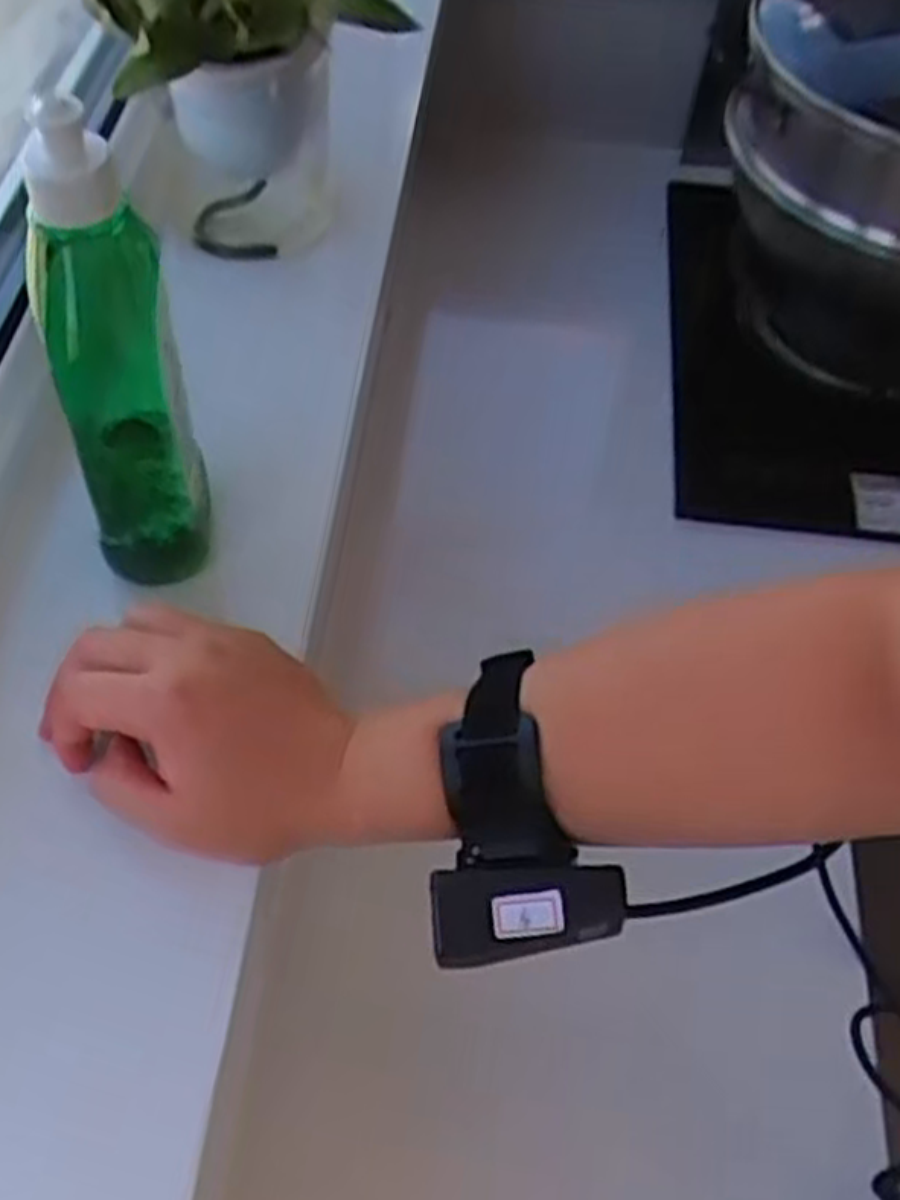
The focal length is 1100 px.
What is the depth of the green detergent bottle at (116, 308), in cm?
41.7
